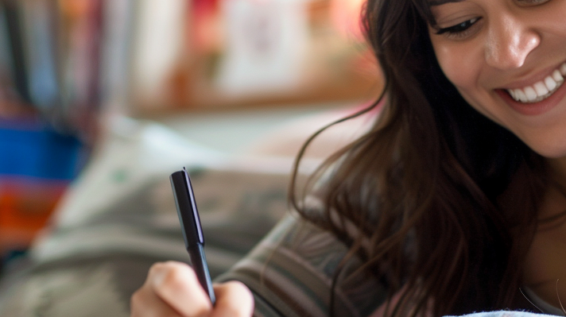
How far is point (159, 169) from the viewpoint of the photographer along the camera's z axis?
149 centimetres

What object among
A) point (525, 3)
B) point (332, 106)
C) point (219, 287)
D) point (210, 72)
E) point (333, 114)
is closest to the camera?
point (219, 287)

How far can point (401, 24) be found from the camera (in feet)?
3.08

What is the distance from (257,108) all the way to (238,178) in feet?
3.36

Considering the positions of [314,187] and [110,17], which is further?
[110,17]

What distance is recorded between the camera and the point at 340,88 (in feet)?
6.98

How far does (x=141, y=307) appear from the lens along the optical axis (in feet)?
2.13

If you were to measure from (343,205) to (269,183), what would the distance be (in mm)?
319

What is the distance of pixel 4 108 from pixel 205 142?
1.87ft

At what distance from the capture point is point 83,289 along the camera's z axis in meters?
1.29

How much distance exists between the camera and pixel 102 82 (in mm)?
2807

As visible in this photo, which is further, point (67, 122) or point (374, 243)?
point (67, 122)

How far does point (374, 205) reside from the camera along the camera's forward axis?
104 centimetres

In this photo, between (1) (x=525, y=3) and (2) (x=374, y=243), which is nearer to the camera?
(1) (x=525, y=3)

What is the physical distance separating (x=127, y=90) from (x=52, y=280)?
5.17ft

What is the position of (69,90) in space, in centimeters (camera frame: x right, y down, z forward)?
(-61, -20, 277)

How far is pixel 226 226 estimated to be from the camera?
1.30m

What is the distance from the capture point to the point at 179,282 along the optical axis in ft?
2.08

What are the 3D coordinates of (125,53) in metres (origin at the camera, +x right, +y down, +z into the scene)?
(-0.47, -0.31, 2.88)

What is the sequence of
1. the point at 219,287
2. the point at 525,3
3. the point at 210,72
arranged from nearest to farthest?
the point at 219,287 < the point at 525,3 < the point at 210,72

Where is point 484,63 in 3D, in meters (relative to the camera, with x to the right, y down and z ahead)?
(0.19, -0.09, 0.88)

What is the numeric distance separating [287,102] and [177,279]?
1.66 m

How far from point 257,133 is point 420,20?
146 centimetres
